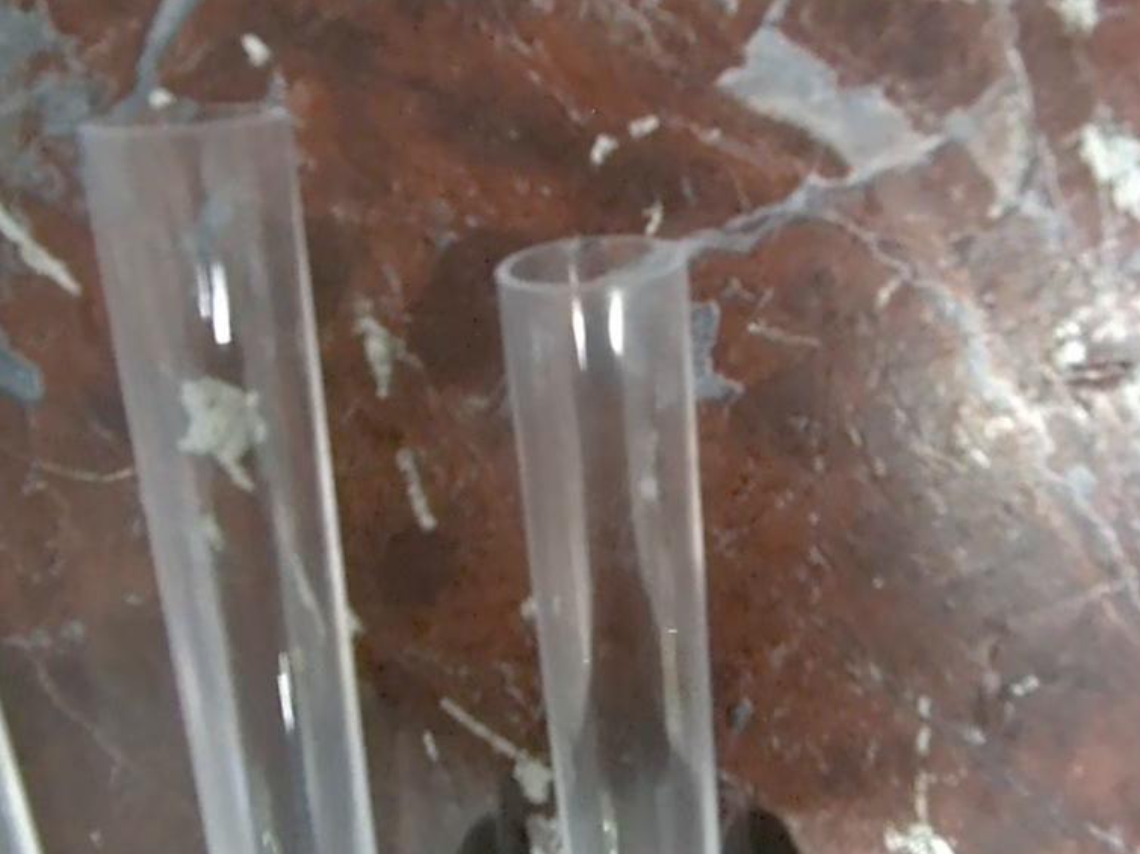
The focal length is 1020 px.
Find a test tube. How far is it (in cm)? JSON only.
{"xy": [593, 295], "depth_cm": 8.9}
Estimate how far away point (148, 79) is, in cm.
8.6
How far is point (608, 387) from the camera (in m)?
0.091
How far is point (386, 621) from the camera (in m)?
0.099
